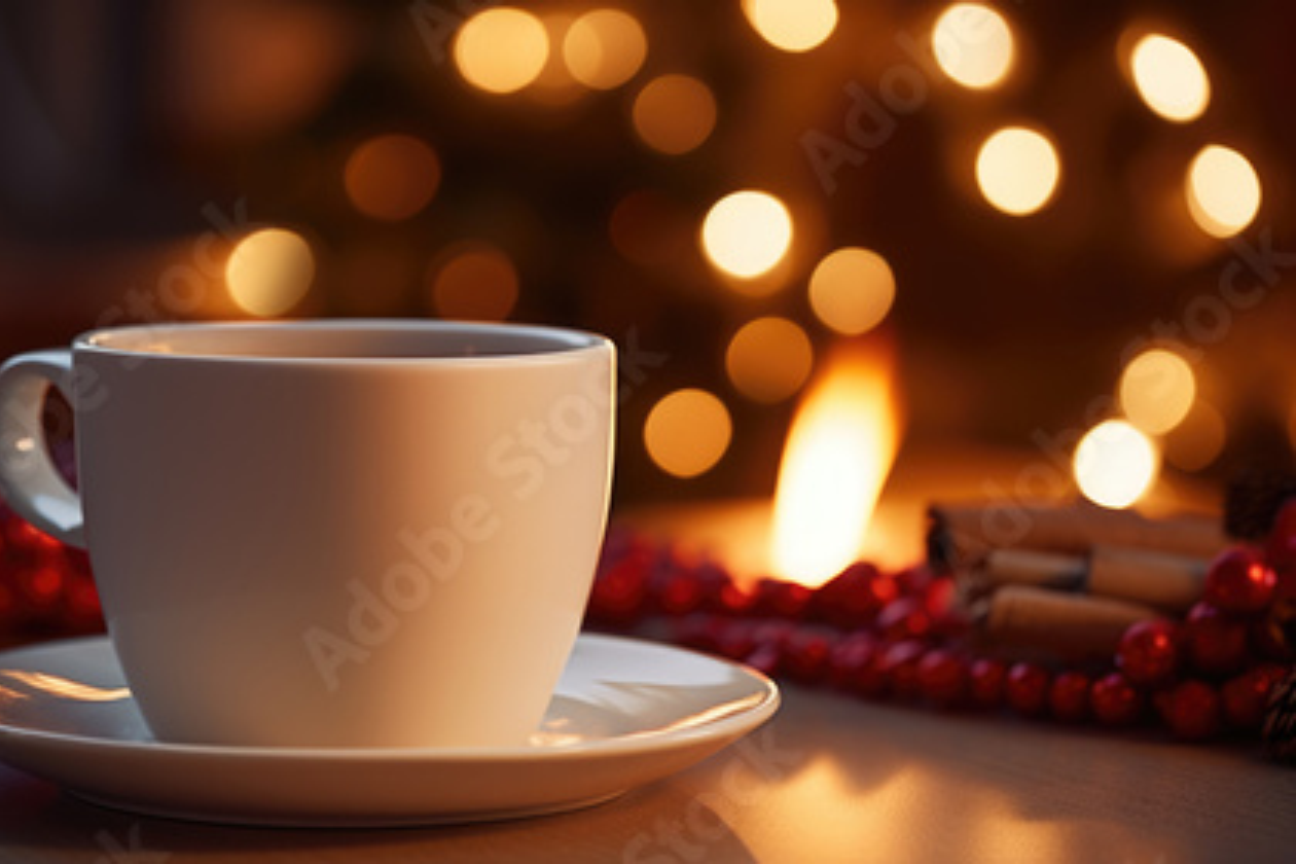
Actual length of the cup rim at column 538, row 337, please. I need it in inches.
4.0 inches

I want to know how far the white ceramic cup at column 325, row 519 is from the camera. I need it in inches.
20.7 inches

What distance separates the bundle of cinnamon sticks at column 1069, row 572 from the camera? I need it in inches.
26.2 inches

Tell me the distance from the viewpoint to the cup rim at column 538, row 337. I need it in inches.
22.7 inches

